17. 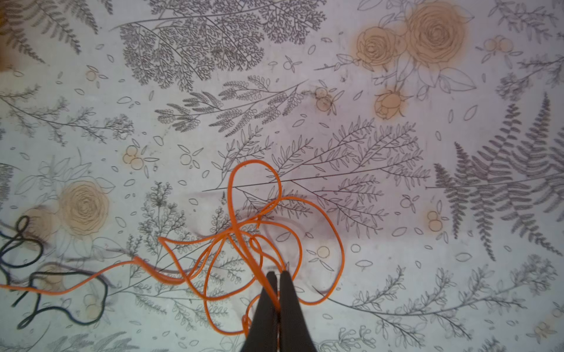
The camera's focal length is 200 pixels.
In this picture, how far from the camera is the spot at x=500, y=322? 13.2 cm
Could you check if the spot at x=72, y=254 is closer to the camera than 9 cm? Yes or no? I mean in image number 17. no
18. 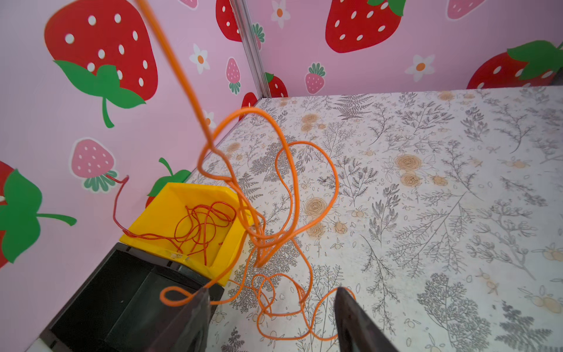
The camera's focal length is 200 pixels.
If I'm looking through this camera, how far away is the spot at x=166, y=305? 30.0 cm
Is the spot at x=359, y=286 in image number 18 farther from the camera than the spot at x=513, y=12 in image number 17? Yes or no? yes
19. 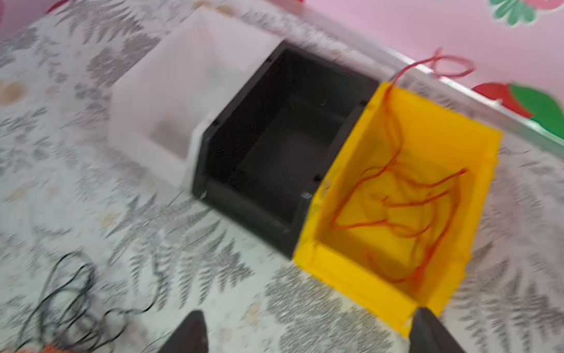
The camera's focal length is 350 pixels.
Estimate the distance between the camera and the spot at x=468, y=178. 31.9 cm
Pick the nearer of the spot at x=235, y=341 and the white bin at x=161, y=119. the spot at x=235, y=341
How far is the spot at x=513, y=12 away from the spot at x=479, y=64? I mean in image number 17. 4.0 cm
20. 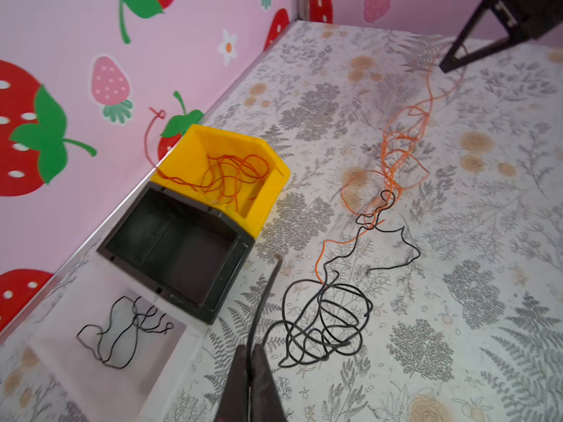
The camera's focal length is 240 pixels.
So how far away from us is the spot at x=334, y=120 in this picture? 46.4 cm
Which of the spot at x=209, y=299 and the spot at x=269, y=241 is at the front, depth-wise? the spot at x=209, y=299
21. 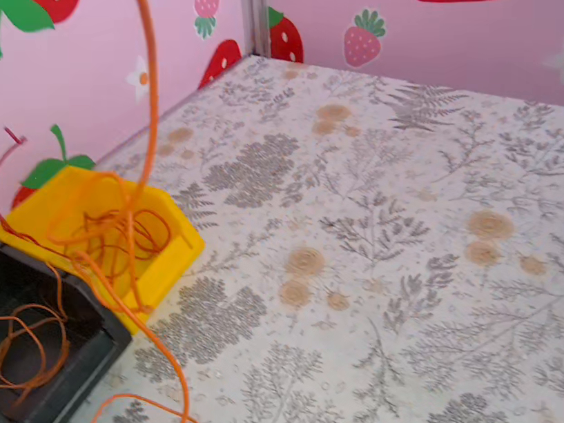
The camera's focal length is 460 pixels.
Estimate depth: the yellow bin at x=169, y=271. 42.8 cm
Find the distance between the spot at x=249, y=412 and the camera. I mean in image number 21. 36.4 cm
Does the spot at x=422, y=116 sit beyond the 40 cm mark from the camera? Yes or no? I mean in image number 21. yes
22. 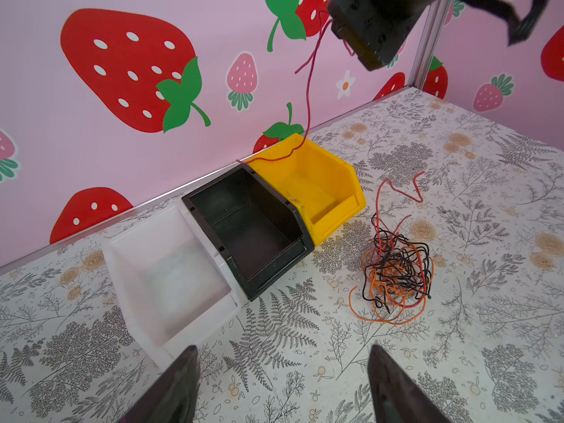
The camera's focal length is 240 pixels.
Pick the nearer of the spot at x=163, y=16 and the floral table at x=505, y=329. the floral table at x=505, y=329
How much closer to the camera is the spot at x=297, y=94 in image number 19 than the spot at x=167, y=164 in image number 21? 19.7 cm
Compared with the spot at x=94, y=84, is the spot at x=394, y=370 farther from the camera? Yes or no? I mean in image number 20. no
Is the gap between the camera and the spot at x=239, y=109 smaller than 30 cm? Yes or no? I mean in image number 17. yes
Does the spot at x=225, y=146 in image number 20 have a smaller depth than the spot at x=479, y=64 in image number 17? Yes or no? no
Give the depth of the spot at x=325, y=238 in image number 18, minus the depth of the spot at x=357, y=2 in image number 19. -16.5 cm
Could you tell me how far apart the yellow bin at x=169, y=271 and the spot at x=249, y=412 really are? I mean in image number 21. 14.1 cm
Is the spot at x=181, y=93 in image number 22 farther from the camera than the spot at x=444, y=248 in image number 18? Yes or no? yes
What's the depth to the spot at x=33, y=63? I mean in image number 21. 54.6 cm
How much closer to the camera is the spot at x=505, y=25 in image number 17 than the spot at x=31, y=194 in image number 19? 28.2 cm
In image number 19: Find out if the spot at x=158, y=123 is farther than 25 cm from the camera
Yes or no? yes
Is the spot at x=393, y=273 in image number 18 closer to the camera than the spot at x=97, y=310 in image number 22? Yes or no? yes
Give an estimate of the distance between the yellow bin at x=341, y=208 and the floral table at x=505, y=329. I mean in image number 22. 25.3 cm
